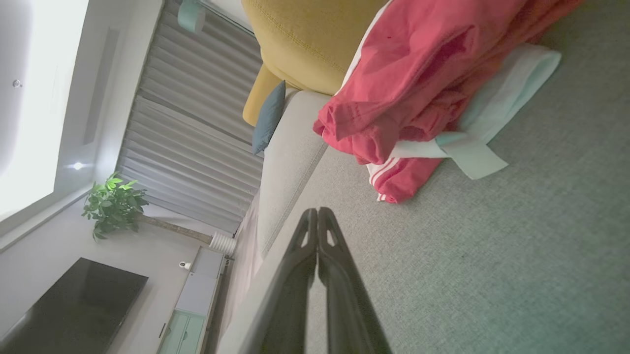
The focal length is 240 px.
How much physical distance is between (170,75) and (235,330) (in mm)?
3868

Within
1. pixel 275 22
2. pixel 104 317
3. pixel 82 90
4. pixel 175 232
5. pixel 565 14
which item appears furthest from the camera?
pixel 175 232

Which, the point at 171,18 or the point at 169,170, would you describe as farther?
the point at 169,170

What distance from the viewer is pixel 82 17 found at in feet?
7.169

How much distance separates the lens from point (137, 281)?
8.649ft

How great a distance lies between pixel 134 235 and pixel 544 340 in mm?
4062

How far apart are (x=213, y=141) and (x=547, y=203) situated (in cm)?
407.5

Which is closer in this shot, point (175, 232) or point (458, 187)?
point (458, 187)

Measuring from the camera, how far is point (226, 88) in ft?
11.368

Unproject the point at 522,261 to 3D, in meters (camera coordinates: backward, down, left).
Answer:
(-0.121, 0.033, -0.106)

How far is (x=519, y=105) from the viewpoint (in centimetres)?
14.6

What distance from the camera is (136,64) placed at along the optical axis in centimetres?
310.7

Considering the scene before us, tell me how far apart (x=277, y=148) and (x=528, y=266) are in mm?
1084

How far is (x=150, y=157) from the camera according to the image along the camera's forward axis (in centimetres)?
369.9

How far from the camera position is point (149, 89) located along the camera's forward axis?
131.18 inches

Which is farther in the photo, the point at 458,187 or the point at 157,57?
the point at 157,57

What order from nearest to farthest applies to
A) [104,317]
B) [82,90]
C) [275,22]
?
[275,22], [104,317], [82,90]

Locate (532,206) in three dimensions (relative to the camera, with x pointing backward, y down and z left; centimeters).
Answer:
(-12.6, 0.5, -11.6)

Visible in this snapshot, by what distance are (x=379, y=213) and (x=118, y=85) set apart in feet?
14.061

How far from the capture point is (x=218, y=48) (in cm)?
324.1

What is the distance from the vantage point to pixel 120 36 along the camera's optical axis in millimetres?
2891

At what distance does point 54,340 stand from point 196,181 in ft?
8.397

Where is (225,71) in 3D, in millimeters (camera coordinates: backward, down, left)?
(-3365, -1763, 1262)
